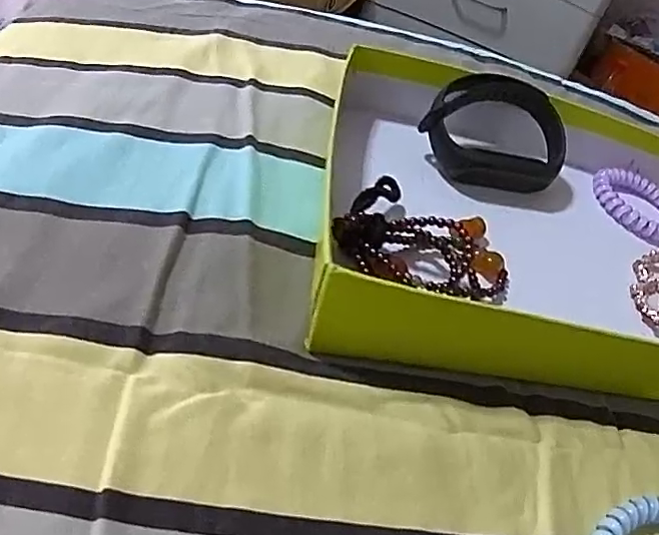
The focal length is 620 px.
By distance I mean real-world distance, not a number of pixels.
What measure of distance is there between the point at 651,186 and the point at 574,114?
0.059m

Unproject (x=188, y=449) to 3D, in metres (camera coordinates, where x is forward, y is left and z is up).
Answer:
(0.153, 0.038, -0.045)

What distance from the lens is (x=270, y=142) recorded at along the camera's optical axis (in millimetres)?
253

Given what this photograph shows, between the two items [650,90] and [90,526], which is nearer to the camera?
[90,526]

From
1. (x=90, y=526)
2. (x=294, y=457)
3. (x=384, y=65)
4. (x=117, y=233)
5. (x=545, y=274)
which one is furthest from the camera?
(x=384, y=65)

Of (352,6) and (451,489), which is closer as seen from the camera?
(451,489)

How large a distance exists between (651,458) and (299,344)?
0.122m

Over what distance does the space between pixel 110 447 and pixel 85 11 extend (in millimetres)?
280

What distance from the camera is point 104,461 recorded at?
14.6 cm

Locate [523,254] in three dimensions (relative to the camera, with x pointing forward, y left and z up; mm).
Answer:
(233, -75, 6)

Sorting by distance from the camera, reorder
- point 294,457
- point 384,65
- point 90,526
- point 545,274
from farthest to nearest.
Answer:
1. point 384,65
2. point 545,274
3. point 294,457
4. point 90,526

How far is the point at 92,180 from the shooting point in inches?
8.66

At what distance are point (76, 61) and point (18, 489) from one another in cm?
21.9

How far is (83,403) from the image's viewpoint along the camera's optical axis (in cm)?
15.6

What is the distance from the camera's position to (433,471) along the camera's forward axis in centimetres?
16.0

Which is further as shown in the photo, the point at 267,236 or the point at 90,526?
the point at 267,236

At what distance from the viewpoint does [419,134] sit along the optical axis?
0.919 ft

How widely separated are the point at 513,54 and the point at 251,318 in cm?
93.9

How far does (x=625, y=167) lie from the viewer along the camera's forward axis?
29.8 centimetres

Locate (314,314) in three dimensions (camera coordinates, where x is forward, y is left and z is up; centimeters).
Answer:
(17.2, 0.4, -1.3)

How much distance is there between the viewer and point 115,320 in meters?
0.178

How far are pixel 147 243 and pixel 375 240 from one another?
0.250ft

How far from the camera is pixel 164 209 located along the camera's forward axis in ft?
0.704
